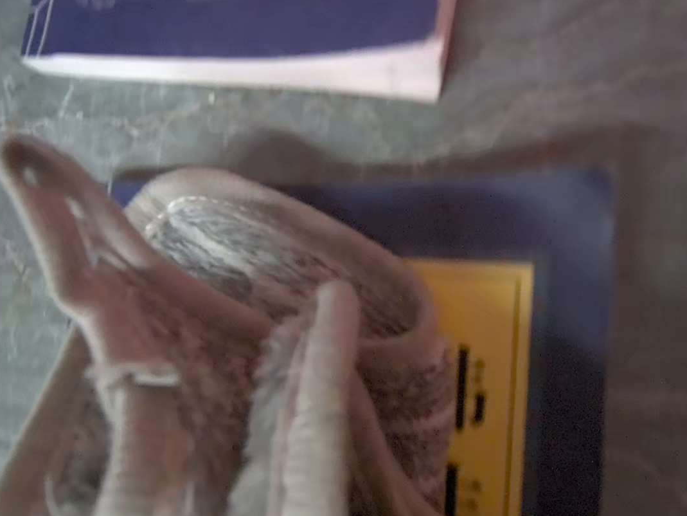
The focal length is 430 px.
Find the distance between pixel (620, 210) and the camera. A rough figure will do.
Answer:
About 4 in.
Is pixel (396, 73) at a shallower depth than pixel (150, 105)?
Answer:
yes
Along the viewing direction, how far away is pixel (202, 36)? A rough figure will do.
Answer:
5 in from the camera.
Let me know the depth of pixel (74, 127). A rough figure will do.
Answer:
About 5 in.
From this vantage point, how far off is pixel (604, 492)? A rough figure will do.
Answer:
Somewhere near 4 in.
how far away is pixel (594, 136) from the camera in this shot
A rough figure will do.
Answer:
Close to 4 in.
